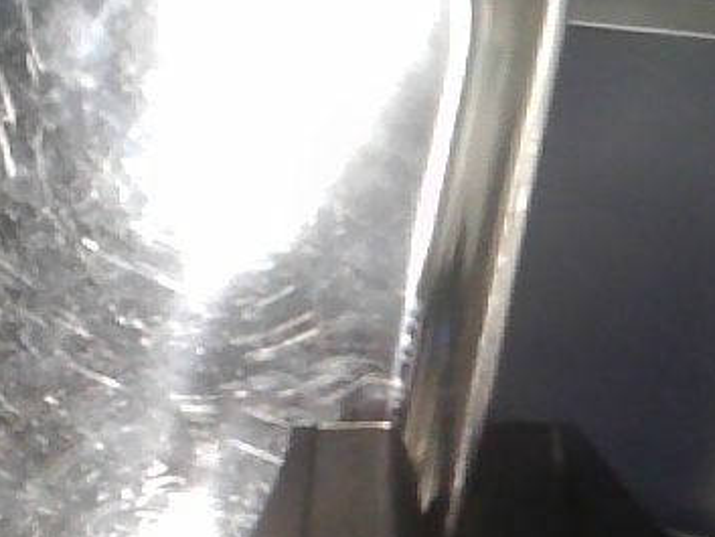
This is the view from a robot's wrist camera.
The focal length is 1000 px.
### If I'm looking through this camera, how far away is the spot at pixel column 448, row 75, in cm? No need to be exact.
14cm

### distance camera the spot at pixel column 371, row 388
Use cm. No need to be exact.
14cm

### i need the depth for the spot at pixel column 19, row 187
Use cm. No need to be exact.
15cm

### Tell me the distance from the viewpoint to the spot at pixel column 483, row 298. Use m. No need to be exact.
0.12m

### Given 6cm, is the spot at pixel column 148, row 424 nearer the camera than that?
no

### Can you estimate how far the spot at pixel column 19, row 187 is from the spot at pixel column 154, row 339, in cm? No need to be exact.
3cm

